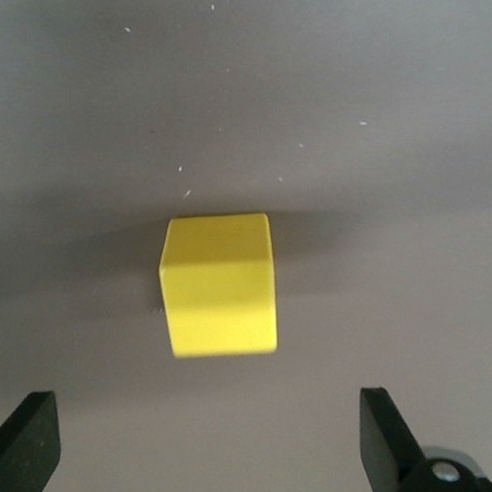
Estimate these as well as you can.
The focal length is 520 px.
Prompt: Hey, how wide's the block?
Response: It's about 5 cm across.

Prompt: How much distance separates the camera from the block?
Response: The camera is 24 cm from the block.

